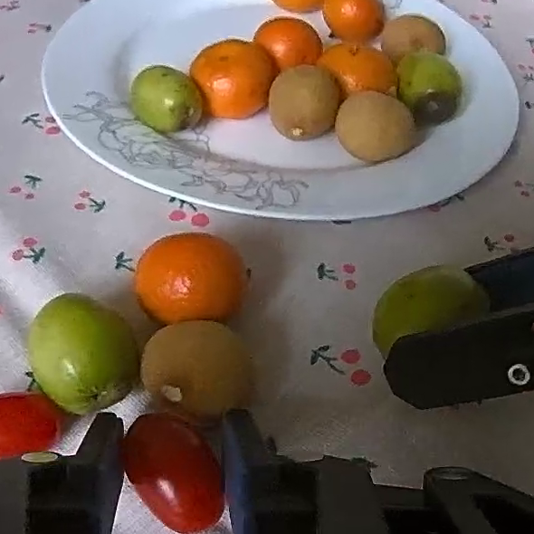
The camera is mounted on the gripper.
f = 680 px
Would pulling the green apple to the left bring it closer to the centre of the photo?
no
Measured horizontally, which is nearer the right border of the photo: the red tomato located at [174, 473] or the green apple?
the red tomato
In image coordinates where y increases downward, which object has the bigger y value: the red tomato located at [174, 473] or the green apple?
the red tomato
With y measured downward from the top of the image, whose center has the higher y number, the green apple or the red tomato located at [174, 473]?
the red tomato
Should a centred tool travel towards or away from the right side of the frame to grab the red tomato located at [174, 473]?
away from
